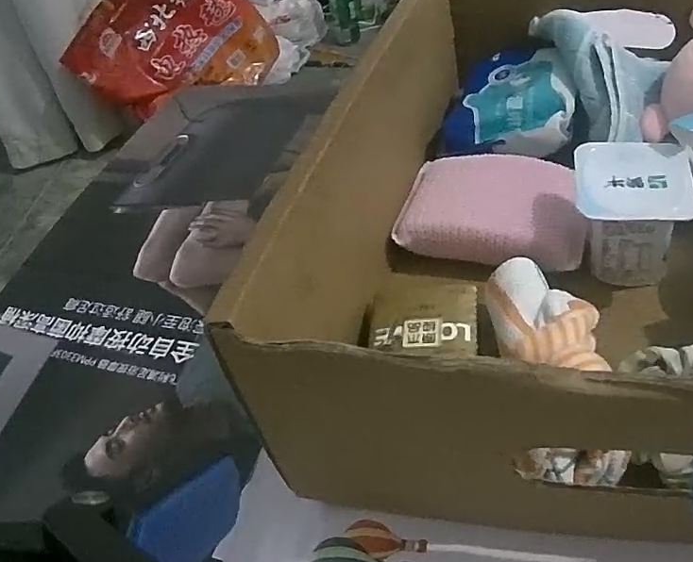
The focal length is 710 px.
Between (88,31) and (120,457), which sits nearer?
(120,457)

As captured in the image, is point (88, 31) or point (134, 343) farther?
point (88, 31)

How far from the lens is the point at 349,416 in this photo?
25.7 cm

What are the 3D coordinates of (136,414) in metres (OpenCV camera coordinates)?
(-0.138, 0.085, 0.439)

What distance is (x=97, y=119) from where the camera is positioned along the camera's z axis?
4.927ft

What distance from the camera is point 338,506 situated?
317 millimetres

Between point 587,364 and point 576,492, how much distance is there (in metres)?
0.07

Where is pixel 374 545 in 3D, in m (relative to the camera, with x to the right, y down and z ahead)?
(0.010, 0.118, 0.299)

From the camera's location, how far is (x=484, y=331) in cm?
35.3

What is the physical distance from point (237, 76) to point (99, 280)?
43.06 inches

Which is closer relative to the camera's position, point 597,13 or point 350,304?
point 350,304

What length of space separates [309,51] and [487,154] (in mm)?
1386

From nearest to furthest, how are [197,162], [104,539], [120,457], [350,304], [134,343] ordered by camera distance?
1. [104,539]
2. [350,304]
3. [120,457]
4. [134,343]
5. [197,162]

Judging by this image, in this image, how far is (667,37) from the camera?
1.516 ft

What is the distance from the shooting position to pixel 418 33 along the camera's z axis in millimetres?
438

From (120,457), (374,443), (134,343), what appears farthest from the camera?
(134,343)

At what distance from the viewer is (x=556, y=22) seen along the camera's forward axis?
43.7 centimetres

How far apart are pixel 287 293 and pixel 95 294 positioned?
0.31 meters

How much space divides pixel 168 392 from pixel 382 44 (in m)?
0.26

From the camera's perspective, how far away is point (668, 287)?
0.36 metres

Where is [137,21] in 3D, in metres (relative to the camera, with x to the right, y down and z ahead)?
(-0.460, -0.542, 1.381)

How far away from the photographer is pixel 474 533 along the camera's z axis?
0.29 m

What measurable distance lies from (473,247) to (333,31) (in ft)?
4.93
